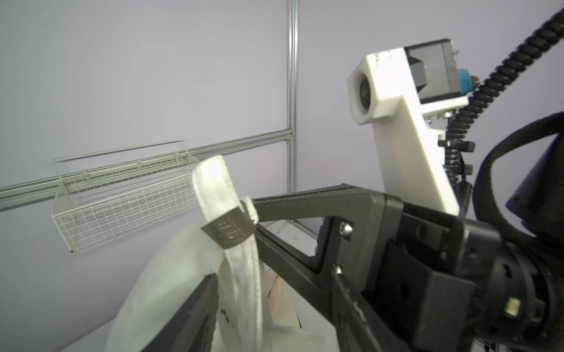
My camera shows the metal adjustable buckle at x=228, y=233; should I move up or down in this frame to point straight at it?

Up.

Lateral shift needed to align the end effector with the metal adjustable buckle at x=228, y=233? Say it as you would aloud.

Two centimetres left.

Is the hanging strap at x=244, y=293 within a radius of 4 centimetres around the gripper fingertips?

Yes.

